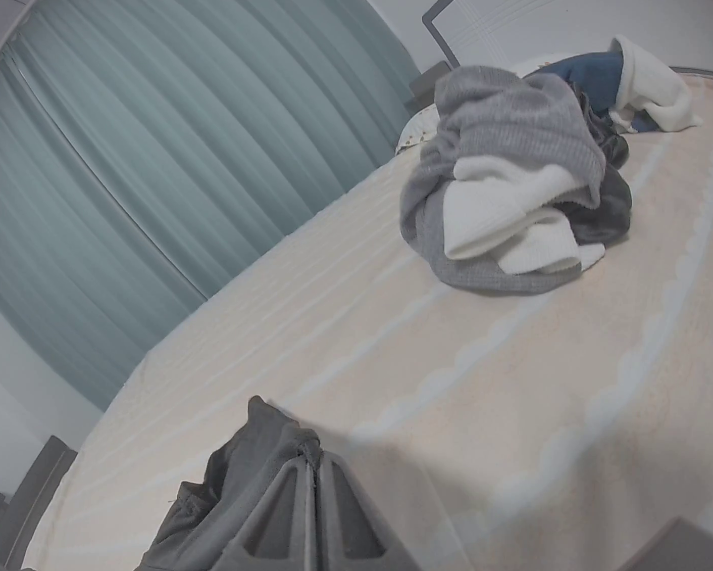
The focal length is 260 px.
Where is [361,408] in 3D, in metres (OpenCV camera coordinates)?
(0.006, 0.083, 0.167)

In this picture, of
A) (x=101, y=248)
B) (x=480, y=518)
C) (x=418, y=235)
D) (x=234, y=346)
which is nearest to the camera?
(x=480, y=518)

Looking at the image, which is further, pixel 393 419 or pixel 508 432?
pixel 393 419

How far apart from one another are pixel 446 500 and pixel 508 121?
213mm

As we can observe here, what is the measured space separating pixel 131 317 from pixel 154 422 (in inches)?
55.50

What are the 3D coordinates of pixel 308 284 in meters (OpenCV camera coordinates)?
(-0.076, -0.002, 0.419)

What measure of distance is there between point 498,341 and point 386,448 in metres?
0.093

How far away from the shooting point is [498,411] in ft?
0.393

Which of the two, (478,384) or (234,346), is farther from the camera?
(234,346)

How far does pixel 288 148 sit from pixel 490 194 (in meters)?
1.273

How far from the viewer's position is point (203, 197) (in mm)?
1165

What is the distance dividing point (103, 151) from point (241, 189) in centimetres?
83.0

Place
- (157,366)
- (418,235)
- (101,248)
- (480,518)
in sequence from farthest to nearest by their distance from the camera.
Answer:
(101,248) → (157,366) → (418,235) → (480,518)

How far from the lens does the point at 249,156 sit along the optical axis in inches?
45.81

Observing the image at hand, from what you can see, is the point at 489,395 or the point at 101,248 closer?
the point at 489,395

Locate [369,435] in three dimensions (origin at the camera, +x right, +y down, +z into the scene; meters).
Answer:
(0.011, 0.091, 0.146)

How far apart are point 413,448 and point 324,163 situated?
136.1cm

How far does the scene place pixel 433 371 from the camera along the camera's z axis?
162 millimetres

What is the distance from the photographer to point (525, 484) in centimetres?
8.5

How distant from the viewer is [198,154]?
1.090 meters

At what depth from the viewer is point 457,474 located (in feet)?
0.339

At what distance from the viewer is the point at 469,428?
12.0 cm

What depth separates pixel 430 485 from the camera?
10.5cm
